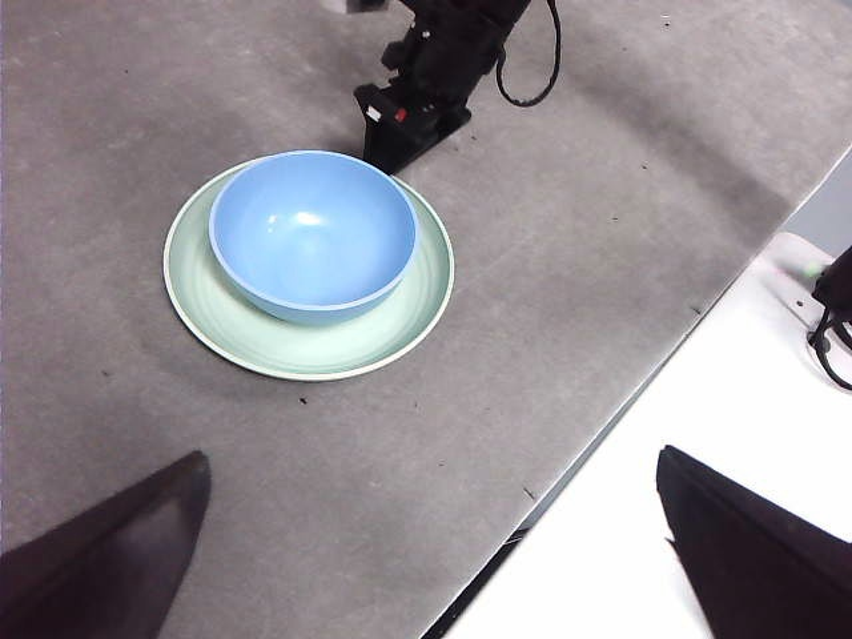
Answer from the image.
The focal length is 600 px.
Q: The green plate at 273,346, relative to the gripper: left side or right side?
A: left
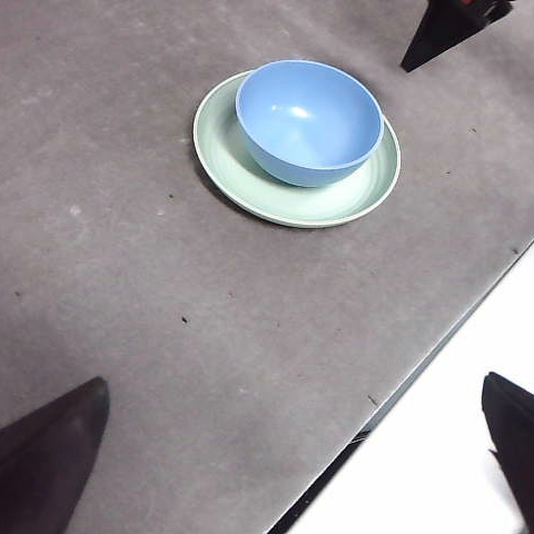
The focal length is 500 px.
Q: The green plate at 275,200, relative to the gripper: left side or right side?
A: left
